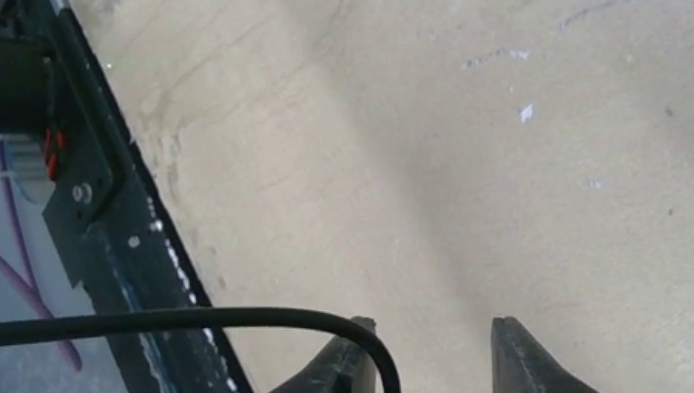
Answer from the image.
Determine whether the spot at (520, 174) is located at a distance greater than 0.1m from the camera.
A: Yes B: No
A
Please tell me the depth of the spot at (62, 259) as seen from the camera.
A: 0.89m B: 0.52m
B
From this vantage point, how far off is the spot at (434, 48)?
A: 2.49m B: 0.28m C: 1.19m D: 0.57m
B
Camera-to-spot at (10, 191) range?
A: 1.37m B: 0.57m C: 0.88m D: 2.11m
B
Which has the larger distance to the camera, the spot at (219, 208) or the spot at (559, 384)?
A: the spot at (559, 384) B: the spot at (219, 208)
B
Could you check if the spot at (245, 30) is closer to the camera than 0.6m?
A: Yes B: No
A
